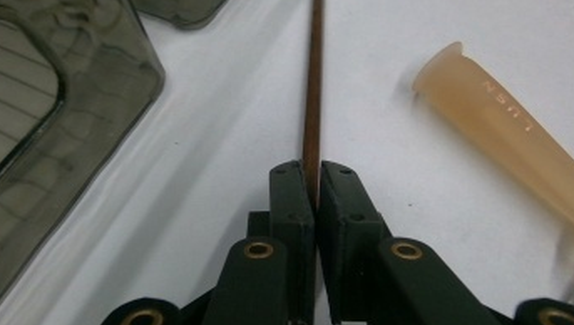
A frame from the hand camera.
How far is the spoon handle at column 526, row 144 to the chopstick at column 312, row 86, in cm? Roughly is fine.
7
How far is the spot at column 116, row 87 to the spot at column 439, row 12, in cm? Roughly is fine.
13
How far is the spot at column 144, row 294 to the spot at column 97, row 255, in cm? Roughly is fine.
2
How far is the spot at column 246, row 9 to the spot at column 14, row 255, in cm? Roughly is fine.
12
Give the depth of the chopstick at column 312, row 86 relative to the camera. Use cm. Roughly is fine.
13
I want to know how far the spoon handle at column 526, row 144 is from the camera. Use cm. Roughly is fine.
11
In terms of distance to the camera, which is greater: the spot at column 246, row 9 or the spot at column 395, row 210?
spot at column 246, row 9
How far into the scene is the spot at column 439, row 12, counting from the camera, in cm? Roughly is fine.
15
